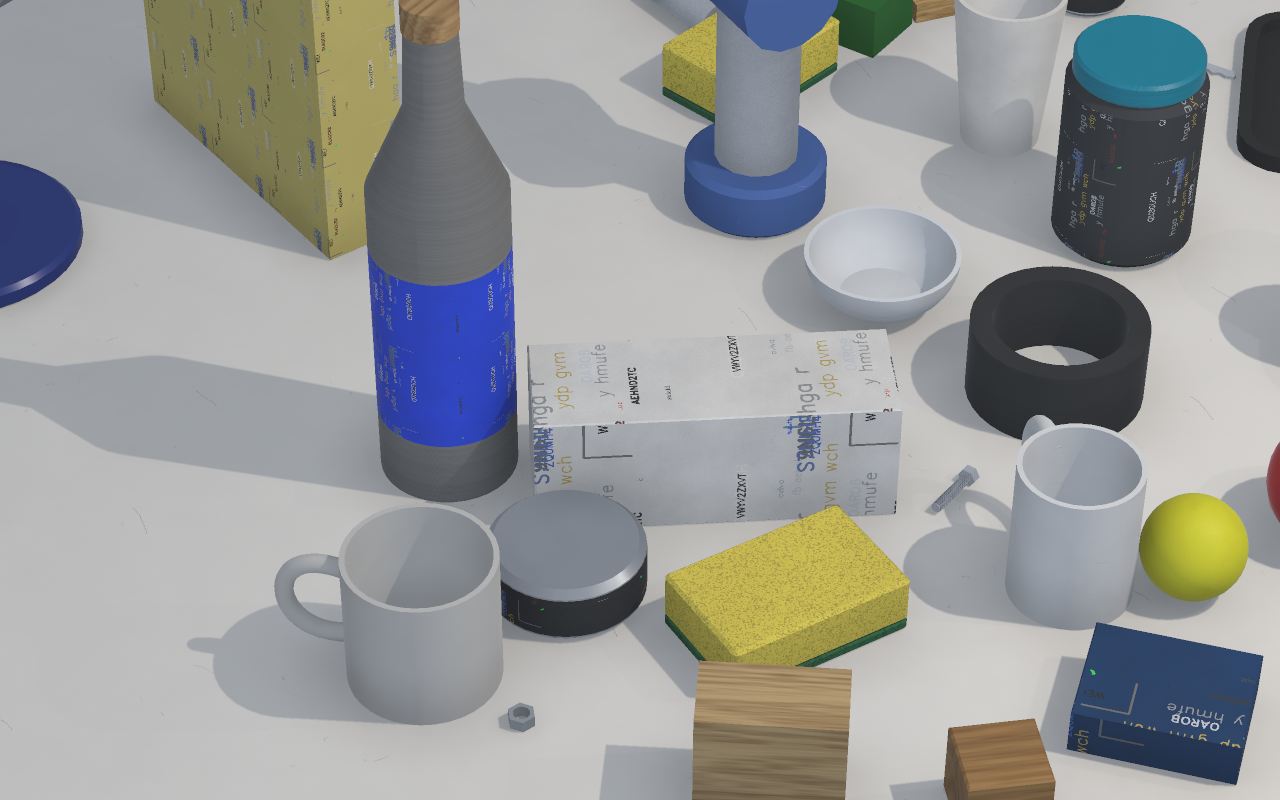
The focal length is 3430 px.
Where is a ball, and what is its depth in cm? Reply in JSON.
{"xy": [1193, 547], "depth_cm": 176.8}
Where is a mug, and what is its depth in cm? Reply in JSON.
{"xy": [1074, 524], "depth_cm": 174.1}
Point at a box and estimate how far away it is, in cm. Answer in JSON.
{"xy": [720, 425], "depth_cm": 180.7}
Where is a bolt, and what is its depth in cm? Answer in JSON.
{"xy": [956, 487], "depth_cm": 186.4}
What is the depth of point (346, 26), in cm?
193.5
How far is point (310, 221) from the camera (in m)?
2.03
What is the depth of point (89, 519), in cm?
185.3
